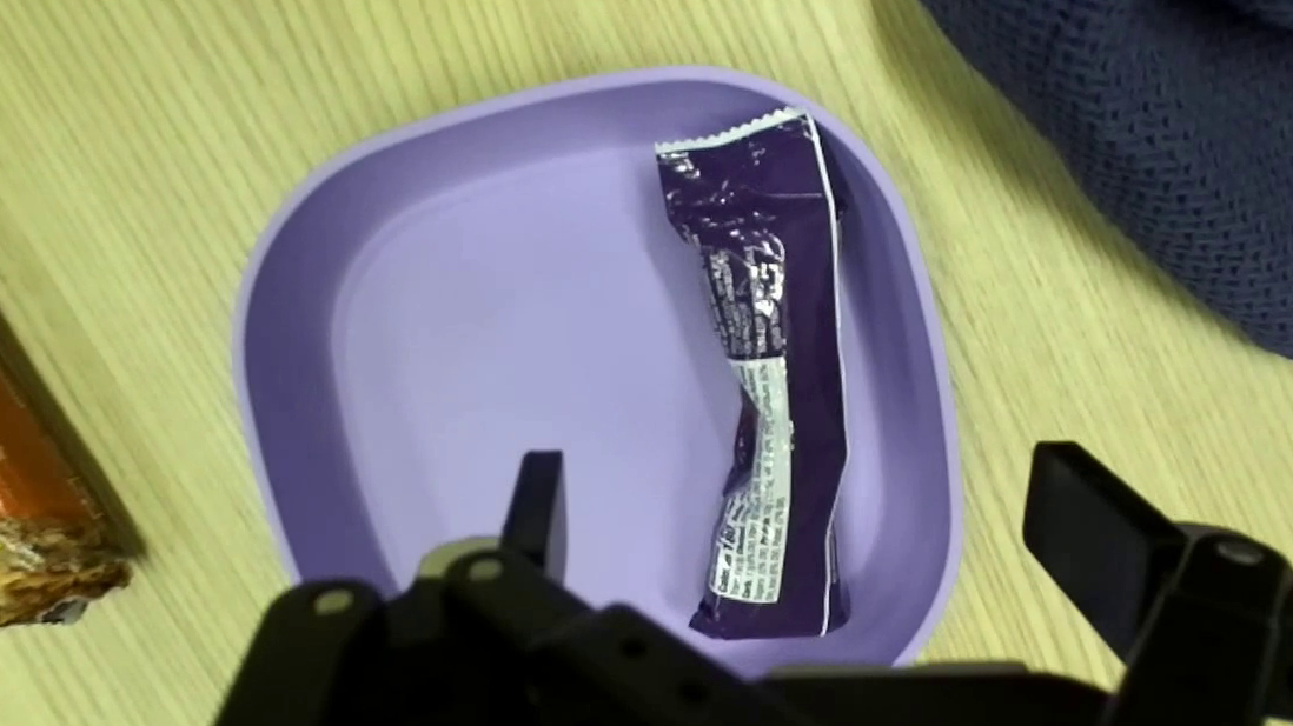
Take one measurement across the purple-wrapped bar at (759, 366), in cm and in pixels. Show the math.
Actual size: about 13.8 cm
Edge pixels: (742, 125), (780, 635)
Size in pixels = sqrt((780 - 742)^2 + (635 - 125)^2) = 511 px
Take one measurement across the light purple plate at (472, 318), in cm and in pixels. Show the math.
Actual size: about 18.3 cm
Edge pixels: (243, 413), (942, 351)
Size in pixels = sqrt((942 - 243)^2 + (413 - 351)^2) = 702 px
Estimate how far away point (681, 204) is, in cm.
21.5
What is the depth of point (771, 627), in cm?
24.0
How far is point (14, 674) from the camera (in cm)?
27.8
